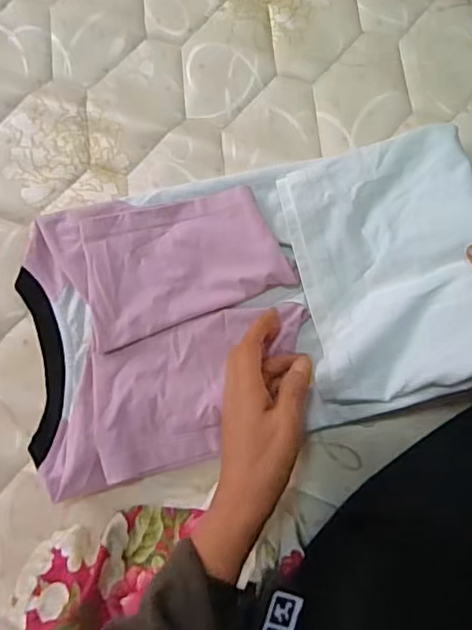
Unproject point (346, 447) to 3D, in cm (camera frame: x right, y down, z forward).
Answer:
(10.0, 11.2, 49.1)

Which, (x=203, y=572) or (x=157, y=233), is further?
(x=157, y=233)

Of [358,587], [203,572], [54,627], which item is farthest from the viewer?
[54,627]

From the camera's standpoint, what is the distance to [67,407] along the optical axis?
1.626 feet

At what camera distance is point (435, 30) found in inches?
18.85

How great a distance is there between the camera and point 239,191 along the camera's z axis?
48.6 centimetres

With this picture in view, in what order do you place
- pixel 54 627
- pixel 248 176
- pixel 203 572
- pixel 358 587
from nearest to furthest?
pixel 203 572
pixel 358 587
pixel 54 627
pixel 248 176

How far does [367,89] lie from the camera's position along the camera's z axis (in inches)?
19.39

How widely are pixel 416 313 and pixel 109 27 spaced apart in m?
0.420

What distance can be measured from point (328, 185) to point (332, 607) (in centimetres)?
31.8

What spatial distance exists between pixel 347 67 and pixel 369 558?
16.99 inches

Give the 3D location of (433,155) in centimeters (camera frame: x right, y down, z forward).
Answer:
(17.9, -14.4, 44.4)

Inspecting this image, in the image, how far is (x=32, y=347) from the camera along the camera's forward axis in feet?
1.693

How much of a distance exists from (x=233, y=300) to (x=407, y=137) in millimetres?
221

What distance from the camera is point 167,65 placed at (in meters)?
0.517

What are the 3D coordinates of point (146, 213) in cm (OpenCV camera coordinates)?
(-8.2, -9.8, 50.1)

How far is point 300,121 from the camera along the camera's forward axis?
0.499 m

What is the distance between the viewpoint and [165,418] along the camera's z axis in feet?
1.585

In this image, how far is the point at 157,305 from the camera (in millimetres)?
494

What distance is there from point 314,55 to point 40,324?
36.9 cm

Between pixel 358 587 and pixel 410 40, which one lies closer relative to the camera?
pixel 358 587

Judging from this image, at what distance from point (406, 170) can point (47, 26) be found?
0.395 metres
